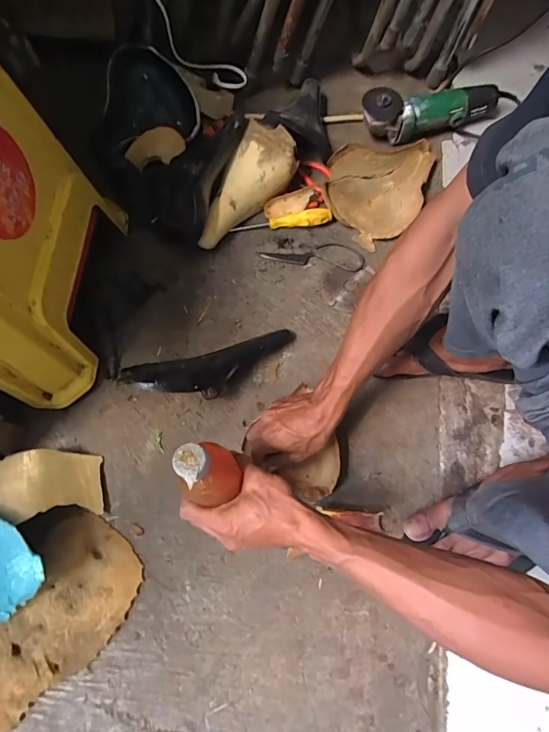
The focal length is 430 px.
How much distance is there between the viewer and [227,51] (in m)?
0.850

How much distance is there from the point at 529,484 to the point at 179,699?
1.591ft

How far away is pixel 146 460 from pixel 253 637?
273 mm

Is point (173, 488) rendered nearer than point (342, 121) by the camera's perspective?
Yes

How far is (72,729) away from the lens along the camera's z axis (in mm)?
509

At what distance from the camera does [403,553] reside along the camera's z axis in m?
0.381

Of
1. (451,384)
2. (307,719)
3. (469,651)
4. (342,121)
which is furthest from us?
(342,121)

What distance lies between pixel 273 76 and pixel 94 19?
35.7cm

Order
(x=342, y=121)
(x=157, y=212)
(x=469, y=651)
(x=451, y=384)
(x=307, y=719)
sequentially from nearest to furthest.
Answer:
(x=469, y=651), (x=307, y=719), (x=451, y=384), (x=157, y=212), (x=342, y=121)

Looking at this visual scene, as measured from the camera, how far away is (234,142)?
721 millimetres

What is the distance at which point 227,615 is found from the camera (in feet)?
1.815

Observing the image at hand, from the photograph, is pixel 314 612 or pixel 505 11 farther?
pixel 505 11

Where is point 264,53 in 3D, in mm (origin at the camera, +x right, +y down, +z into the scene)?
(-19, -591, 805)

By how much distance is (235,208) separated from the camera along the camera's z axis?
0.715 m

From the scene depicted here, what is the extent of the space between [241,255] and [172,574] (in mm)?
506

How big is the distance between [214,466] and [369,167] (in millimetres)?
618

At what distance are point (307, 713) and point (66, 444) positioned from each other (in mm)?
476

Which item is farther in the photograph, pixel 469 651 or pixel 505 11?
pixel 505 11

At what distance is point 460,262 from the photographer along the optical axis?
0.308 metres

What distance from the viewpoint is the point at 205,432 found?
633 millimetres

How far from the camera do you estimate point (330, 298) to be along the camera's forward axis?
71.2cm

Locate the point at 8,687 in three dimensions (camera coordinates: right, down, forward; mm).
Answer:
(-322, 389, 515)

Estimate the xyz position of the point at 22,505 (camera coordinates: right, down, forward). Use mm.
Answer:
(-311, 172, 526)
